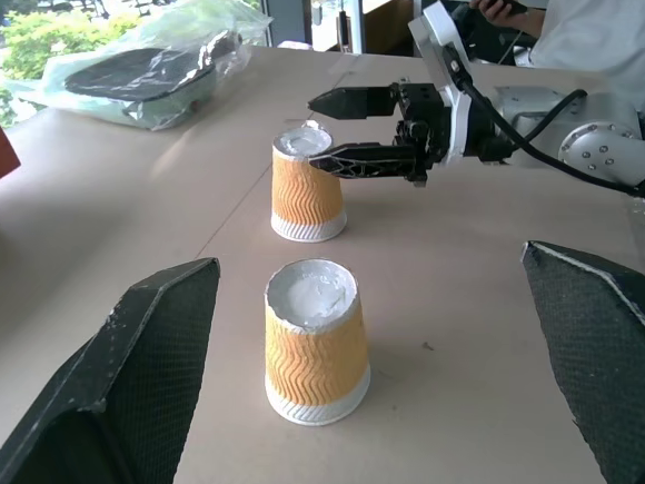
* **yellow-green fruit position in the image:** Not in view
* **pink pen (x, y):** No pink pen in view
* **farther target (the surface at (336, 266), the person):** The person
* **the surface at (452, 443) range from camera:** 25.7 cm
